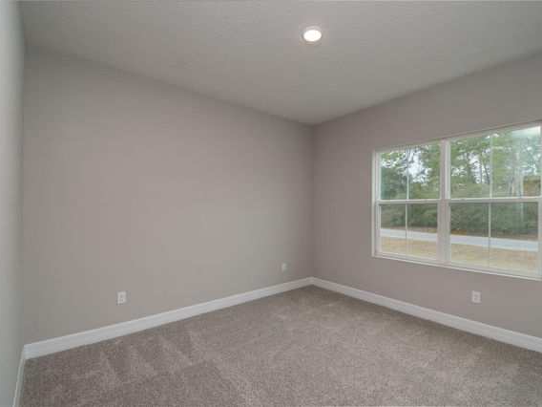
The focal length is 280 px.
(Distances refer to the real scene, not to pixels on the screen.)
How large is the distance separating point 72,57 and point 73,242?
5.48 feet

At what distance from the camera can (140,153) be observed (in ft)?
9.71

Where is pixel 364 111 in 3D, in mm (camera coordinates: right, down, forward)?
(1305, -1273, 3799)

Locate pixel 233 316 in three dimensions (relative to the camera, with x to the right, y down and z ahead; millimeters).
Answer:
(-429, 1307, 3246)

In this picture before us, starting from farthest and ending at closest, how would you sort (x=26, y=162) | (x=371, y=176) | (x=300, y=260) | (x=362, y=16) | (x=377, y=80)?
(x=300, y=260) > (x=371, y=176) > (x=377, y=80) > (x=26, y=162) > (x=362, y=16)

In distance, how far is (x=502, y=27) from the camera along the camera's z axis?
6.71 feet

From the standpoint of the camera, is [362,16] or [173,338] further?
[173,338]

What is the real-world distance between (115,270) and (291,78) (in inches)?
104

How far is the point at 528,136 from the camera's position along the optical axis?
2512mm

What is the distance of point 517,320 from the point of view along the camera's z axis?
2.48 m

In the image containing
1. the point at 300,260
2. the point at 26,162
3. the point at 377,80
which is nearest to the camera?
the point at 26,162

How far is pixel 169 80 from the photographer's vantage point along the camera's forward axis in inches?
121

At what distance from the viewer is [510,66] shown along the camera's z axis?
8.31ft

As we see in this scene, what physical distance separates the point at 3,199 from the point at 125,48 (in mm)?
1665

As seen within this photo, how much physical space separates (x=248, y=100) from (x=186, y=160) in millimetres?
1125

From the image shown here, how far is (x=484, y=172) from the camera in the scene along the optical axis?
9.19ft

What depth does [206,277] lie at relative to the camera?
3436 mm

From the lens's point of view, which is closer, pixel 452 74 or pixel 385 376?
pixel 385 376

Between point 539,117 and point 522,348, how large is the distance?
2.08 m

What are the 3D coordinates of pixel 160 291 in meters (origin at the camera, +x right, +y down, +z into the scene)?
(-1.19, 0.96, 3.09)

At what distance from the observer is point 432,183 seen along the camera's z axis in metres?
3.22

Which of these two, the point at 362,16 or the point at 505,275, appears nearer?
the point at 362,16

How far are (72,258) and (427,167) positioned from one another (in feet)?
12.6
